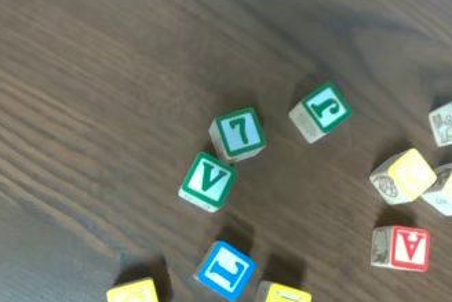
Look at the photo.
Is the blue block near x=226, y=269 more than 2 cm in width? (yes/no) yes
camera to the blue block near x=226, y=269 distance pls roughly 297 mm
